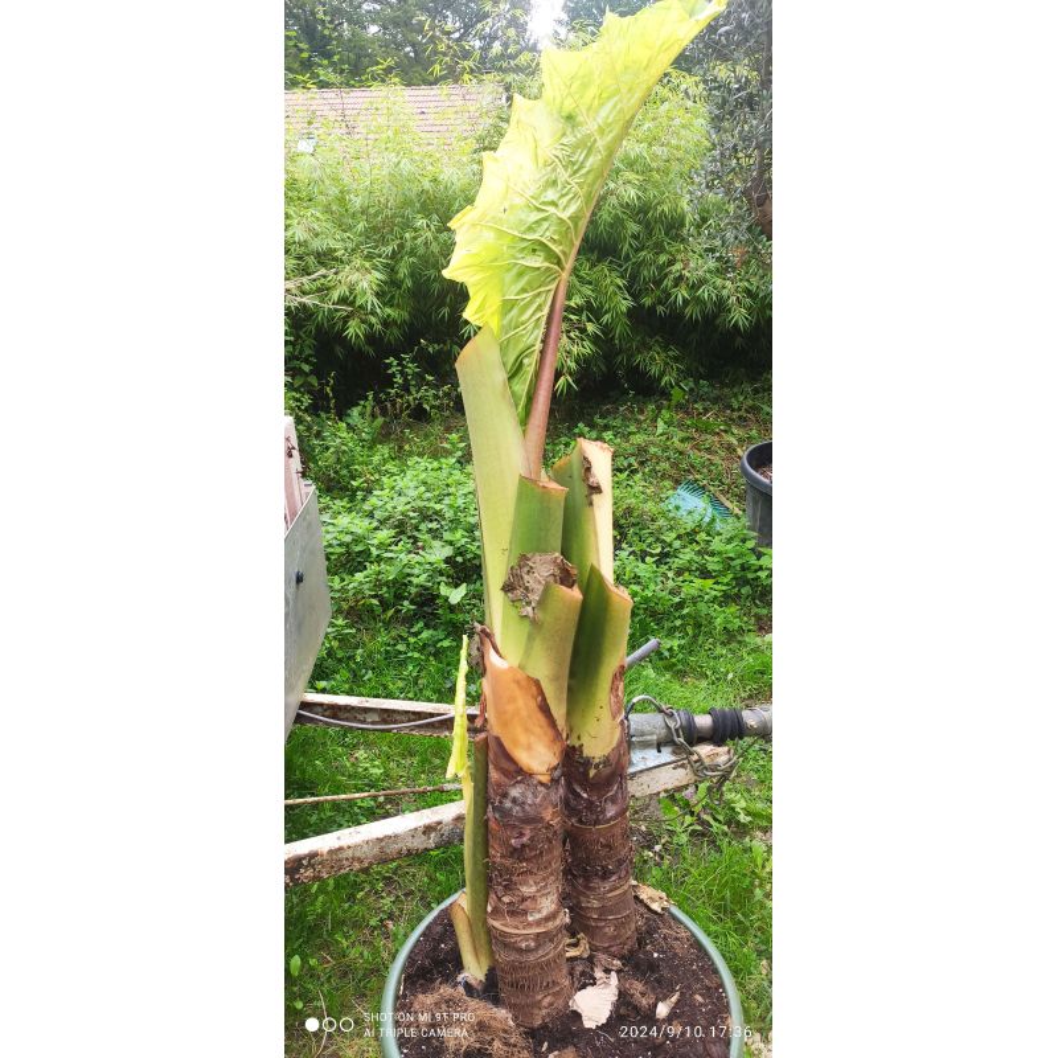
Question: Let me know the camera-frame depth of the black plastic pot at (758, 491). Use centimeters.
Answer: The depth is 402 cm.

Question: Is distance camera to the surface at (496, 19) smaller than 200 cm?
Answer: No.

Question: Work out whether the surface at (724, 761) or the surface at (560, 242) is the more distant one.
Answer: The surface at (724, 761), it's more distant.

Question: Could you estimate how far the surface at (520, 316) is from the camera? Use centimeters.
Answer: 335 cm or so.

